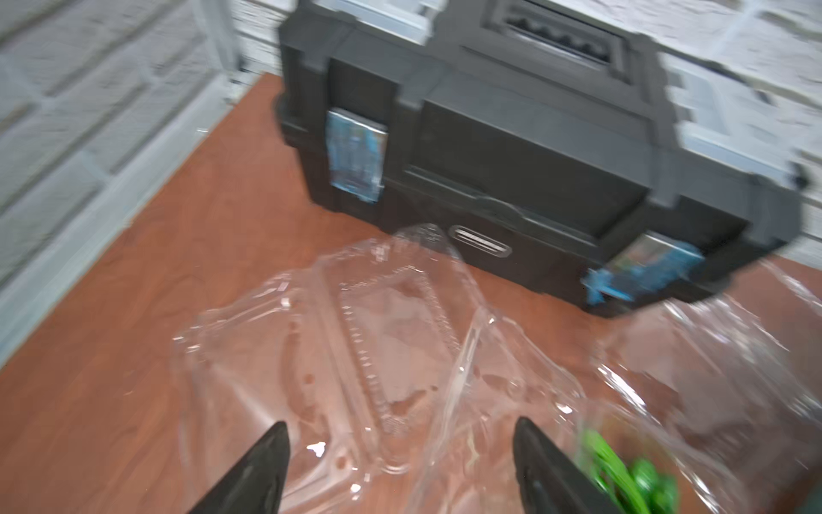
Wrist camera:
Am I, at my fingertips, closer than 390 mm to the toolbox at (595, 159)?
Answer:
Yes.
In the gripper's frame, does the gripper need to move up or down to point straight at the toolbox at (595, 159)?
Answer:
Up.
